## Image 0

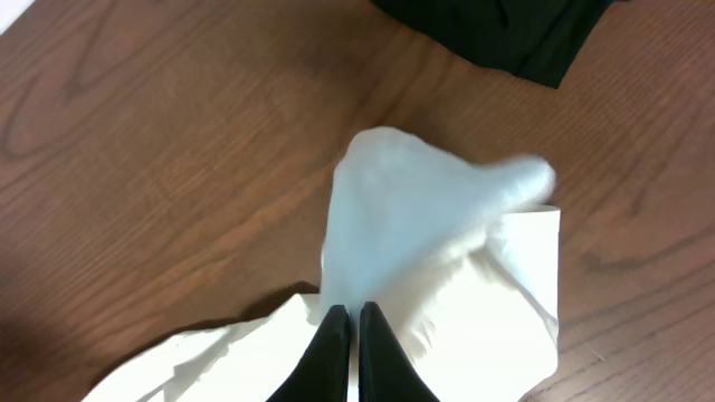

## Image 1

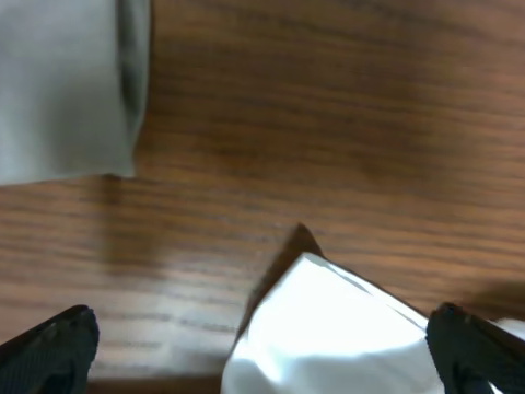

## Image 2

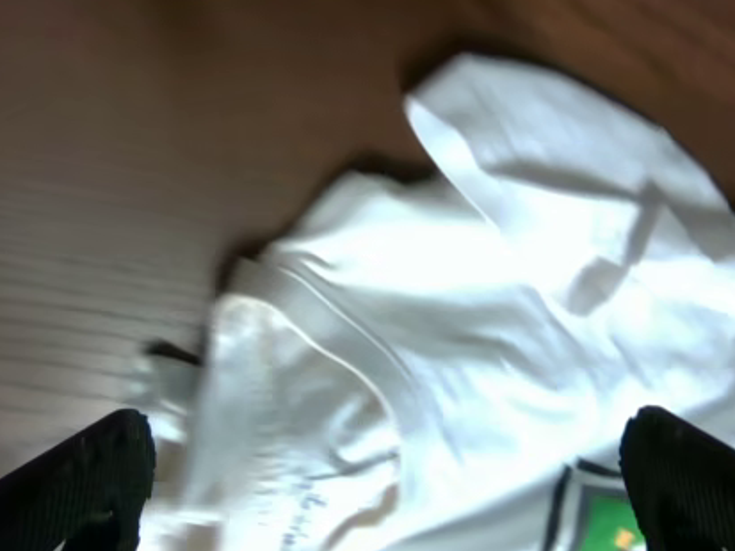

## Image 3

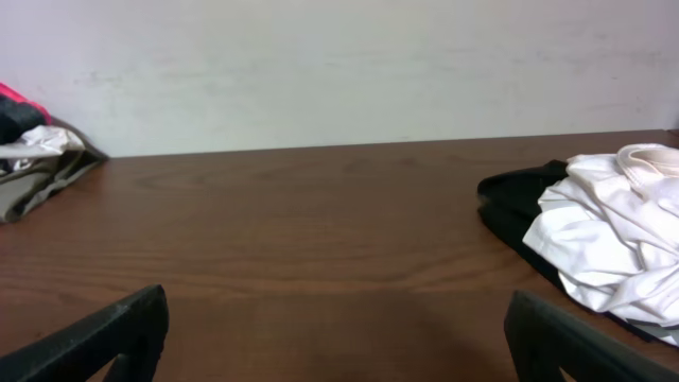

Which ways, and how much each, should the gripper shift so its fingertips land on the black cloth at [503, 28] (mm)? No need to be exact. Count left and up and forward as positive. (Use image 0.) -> (-112, 76, 233)
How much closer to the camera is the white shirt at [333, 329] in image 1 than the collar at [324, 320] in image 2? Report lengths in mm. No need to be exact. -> 88
